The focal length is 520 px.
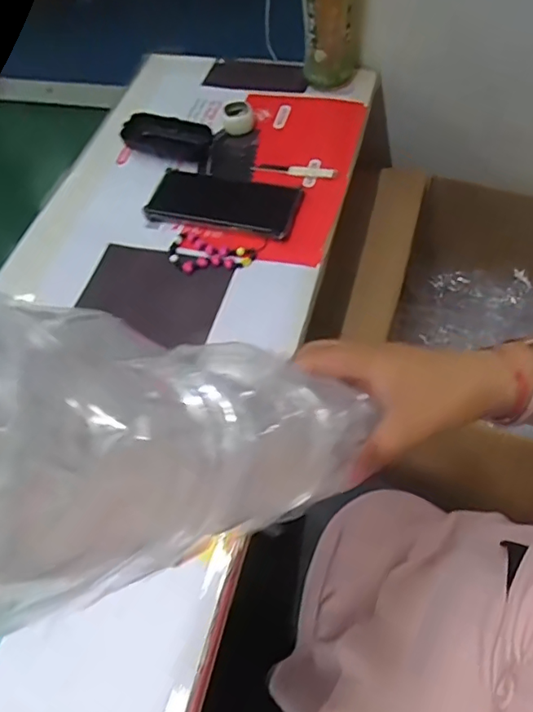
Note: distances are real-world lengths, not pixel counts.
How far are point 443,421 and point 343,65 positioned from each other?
513 mm

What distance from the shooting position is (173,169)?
61.6 centimetres

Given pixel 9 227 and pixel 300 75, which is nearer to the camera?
pixel 300 75

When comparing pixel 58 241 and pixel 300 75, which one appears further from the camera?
pixel 300 75

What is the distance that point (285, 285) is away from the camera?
1.752 feet

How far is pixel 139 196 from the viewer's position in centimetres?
60.1

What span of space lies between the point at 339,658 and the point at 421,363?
9.67 inches

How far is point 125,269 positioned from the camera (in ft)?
1.97

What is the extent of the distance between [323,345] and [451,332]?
1.773 ft

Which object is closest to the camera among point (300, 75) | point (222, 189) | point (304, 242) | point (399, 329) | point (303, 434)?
point (303, 434)

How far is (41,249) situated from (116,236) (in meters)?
0.09

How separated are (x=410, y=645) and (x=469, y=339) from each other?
1.800 ft

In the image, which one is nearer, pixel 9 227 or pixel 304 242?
pixel 304 242

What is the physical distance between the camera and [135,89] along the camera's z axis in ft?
2.36

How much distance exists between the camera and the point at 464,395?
0.32 meters

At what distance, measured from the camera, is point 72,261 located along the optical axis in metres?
0.60

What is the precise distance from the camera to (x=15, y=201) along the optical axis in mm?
1069

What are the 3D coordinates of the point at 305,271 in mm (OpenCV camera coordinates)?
(40, -85, 530)

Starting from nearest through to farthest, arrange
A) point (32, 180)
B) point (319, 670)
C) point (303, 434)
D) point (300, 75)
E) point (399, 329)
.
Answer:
point (303, 434)
point (319, 670)
point (300, 75)
point (399, 329)
point (32, 180)

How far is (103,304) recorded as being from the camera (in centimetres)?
61.3

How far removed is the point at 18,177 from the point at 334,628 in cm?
98.7

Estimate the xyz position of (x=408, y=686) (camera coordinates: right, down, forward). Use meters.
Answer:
(0.093, 0.215, 0.339)

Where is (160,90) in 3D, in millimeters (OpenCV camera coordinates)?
(-140, -352, 701)
